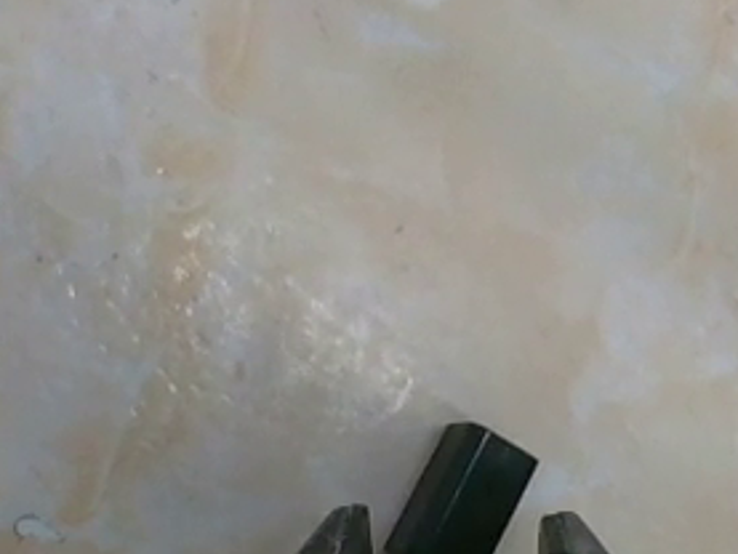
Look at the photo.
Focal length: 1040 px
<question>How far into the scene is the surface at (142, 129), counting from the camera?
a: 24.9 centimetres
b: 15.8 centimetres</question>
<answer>b</answer>
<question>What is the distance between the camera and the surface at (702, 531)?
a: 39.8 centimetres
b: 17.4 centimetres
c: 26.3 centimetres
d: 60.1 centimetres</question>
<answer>b</answer>
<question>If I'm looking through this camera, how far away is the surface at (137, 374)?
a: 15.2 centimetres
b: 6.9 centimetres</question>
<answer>a</answer>
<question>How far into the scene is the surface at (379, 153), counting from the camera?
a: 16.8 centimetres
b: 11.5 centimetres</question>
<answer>a</answer>
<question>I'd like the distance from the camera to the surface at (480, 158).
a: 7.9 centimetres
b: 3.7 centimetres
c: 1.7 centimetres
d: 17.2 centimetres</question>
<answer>d</answer>
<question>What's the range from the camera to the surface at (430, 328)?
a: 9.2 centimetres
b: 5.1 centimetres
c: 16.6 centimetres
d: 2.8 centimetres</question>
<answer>c</answer>
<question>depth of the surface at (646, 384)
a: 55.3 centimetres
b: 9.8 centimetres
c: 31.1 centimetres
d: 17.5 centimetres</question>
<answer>d</answer>
